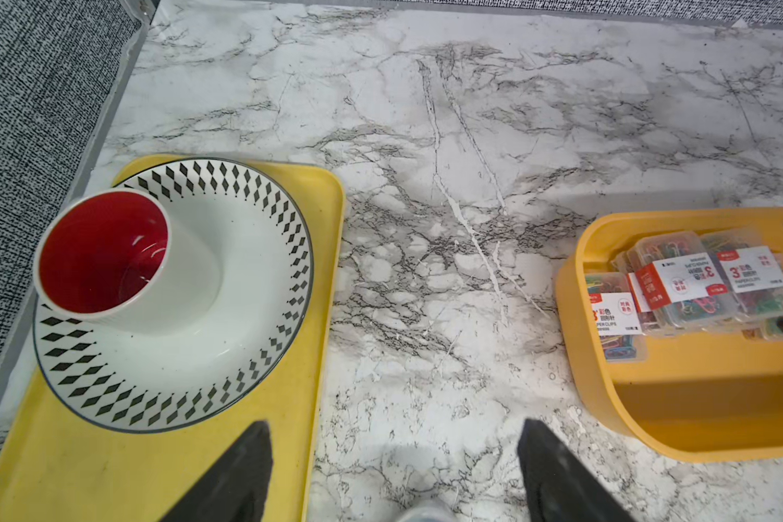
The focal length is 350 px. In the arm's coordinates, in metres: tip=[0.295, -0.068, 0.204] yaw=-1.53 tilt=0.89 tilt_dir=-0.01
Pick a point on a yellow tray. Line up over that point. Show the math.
Yellow tray: pixel (86, 483)
Spot straight below the gripper: (375, 416)
Offset right in the image ≈ -0.205 m
Offset up in the image ≈ -0.039 m
Image right, in the arm's axes = (cos(yaw), sin(yaw)) = (cos(-1.53), sin(-1.53)) = (0.041, -0.999)
Image up, in the arm's axes = (-sin(yaw), cos(yaw)) = (0.999, 0.041)
Move = offset right × image right + offset up × image up = -0.205 × (0.041, -0.999) + (-0.039) × (0.999, 0.041) = (-0.047, 0.203) m
New position = tip + move = (0.295, -0.068) + (-0.047, 0.203) = (0.248, 0.135) m
Distance to move = √((-0.047)² + 0.203²) = 0.208 m
Lined up before moving (within 0.02 m)? 0.208 ≥ 0.02, so no
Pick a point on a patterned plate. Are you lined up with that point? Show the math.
Patterned plate: pixel (138, 383)
Spot straight below the gripper: (375, 416)
Offset right in the image ≈ -0.175 m
Offset up in the image ≈ 0.021 m
Image right, in the arm's axes = (cos(yaw), sin(yaw)) = (cos(-1.53), sin(-1.53)) = (0.041, -0.999)
Image up, in the arm's axes = (-sin(yaw), cos(yaw)) = (0.999, 0.041)
Move = offset right × image right + offset up × image up = -0.175 × (0.041, -0.999) + 0.021 × (0.999, 0.041) = (0.014, 0.176) m
New position = tip + move = (0.295, -0.068) + (0.014, 0.176) = (0.309, 0.108) m
Distance to move = √(0.014² + 0.176²) = 0.177 m
Lined up (within 0.02 m)? 0.177 ≥ 0.02, so no
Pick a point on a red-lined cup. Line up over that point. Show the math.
Red-lined cup: pixel (124, 270)
Spot straight below the gripper: (375, 416)
Offset right in the image ≈ -0.195 m
Offset up in the image ≈ 0.097 m
Image right, in the arm's axes = (cos(yaw), sin(yaw)) = (cos(-1.53), sin(-1.53)) = (0.041, -0.999)
Image up, in the arm's axes = (-sin(yaw), cos(yaw)) = (0.999, 0.041)
Move = offset right × image right + offset up × image up = -0.195 × (0.041, -0.999) + 0.097 × (0.999, 0.041) = (0.089, 0.199) m
New position = tip + move = (0.295, -0.068) + (0.089, 0.199) = (0.384, 0.131) m
Distance to move = √(0.089² + 0.199²) = 0.218 m
Lined up before moving (within 0.02 m)? 0.218 ≥ 0.02, so no
